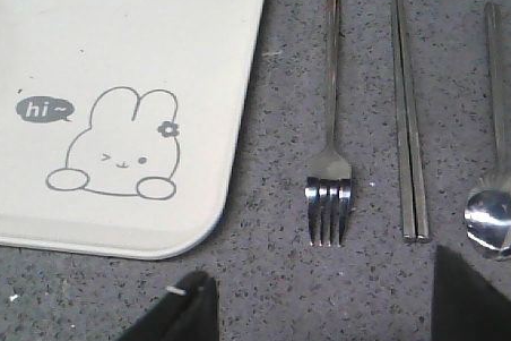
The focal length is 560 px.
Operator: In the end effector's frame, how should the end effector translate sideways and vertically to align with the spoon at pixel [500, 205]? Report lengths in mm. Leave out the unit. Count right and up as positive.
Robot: [94, -60]
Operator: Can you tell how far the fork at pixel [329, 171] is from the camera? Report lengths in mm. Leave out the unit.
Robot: 309
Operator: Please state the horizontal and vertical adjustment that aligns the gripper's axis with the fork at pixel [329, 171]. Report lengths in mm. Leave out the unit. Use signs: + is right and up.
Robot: [2, -46]
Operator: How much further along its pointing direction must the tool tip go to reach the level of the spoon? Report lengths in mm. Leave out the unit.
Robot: 176
